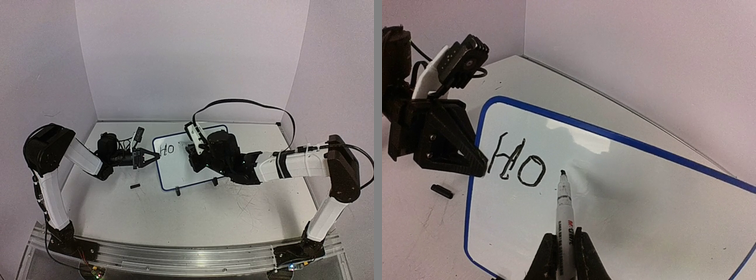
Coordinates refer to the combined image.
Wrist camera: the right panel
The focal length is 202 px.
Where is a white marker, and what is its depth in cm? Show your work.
Pixel: (564, 216)
Edge pixels: (555, 224), (575, 224)
Apparent size = 575 - 555 = 20 px
Real size ≈ 1.0 cm
Distance from the camera = focal length · real size / apparent size = 202 · 1.0 / 20 = 10.1 cm
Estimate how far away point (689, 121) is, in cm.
46.1
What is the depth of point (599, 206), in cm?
16.1
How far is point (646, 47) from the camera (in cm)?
44.0
